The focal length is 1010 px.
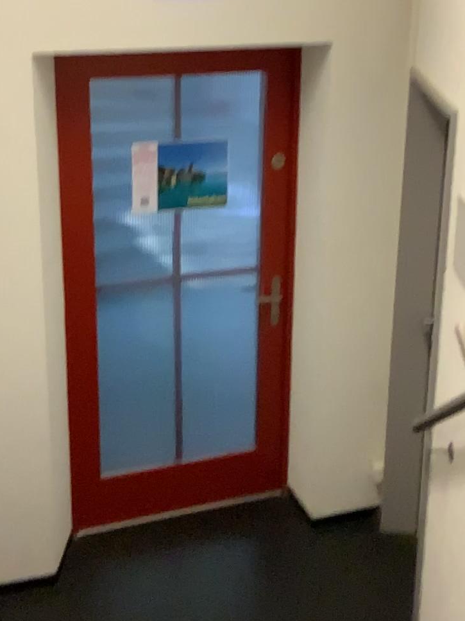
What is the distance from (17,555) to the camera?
13.4 ft

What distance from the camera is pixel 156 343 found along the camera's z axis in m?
4.42

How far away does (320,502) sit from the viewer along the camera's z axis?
4.63 m

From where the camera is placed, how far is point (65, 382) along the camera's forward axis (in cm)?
421

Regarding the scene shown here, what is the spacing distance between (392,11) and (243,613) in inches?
94.0

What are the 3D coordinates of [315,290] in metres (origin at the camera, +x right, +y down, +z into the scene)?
(0.36, -0.08, 4.34)

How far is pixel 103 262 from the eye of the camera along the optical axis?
13.8 feet

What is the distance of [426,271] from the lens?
3251 mm

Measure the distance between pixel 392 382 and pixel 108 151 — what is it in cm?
153

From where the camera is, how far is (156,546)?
14.5ft

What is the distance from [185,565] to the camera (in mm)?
4289

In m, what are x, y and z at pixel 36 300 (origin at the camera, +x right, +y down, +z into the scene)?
(-0.73, -0.04, 3.75)

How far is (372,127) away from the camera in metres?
4.03

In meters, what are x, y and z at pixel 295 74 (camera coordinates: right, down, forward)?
(0.26, -0.97, 4.10)
